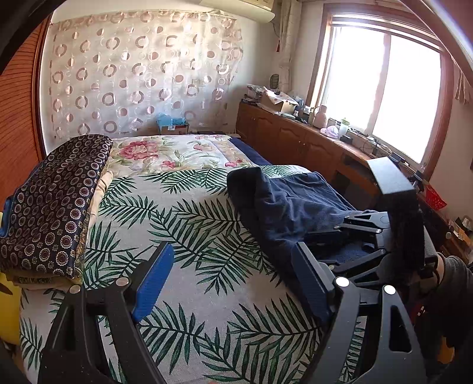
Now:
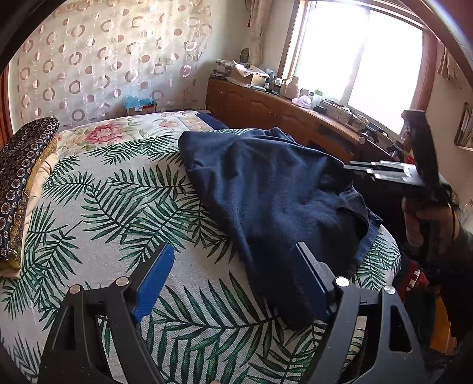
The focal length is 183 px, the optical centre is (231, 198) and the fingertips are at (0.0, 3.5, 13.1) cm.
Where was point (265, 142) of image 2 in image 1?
[307, 188]
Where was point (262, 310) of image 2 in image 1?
[309, 321]
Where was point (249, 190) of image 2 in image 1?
[295, 230]
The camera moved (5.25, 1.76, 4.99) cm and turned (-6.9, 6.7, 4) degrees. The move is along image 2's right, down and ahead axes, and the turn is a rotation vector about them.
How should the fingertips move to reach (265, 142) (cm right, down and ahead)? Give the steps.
In image 1: (307, 188)
Lens distortion: too large to triangulate
Estimated depth ≈ 30.4 cm
Right of the camera ≈ 5.8 cm
Down from the camera ≈ -9.7 cm
Offset = (right, down, depth) − fingertips = (5.8, -9.7, 30.4) − (0.0, 3.5, 13.1) = (5.8, -13.2, 17.3) cm
Would closing now pinch that exact spot? no
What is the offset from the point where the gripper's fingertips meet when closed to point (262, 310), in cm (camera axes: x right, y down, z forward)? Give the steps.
In image 1: (309, 321)
Lens distortion: too large to triangulate
Estimated depth ≈ 13.9 cm
Right of the camera ≈ 2.7 cm
Down from the camera ≈ 10.0 cm
Offset = (right, down, depth) − fingertips = (2.7, 10.0, 13.9) − (0.0, 3.5, 13.1) = (2.7, 6.5, 0.8) cm
Would closing now pinch that exact spot? no
